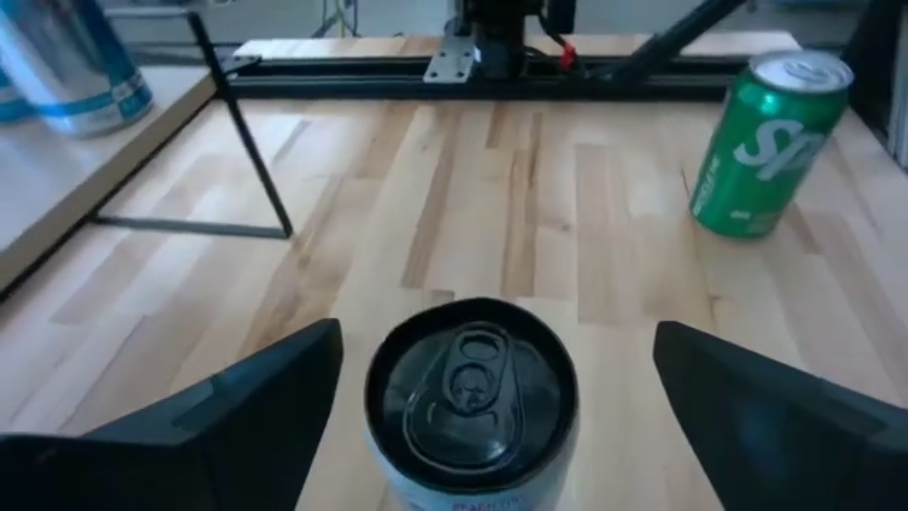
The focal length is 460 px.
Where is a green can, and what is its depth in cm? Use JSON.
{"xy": [786, 104], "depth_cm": 27.0}
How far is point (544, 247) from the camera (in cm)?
36.1
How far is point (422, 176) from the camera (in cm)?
43.5
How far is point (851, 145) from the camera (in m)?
0.421
